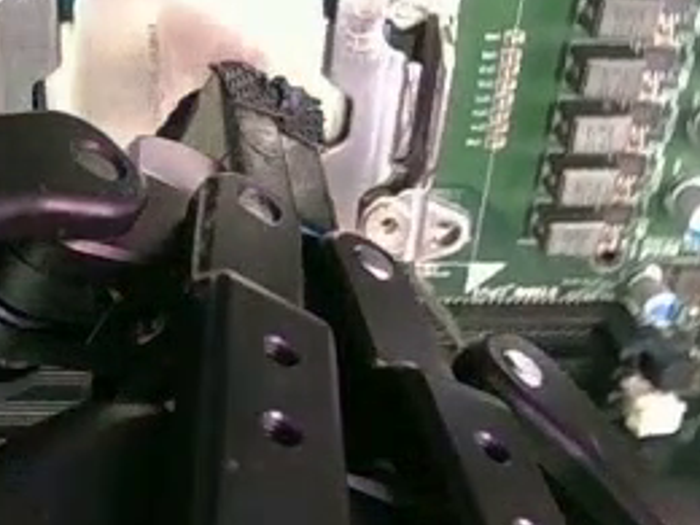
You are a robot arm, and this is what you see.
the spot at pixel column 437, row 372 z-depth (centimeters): 11.1
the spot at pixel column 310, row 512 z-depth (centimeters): 7.7
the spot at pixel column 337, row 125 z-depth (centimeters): 17.7
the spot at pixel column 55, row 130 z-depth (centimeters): 10.8
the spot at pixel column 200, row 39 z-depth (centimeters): 16.3
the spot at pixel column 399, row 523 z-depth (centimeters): 9.4
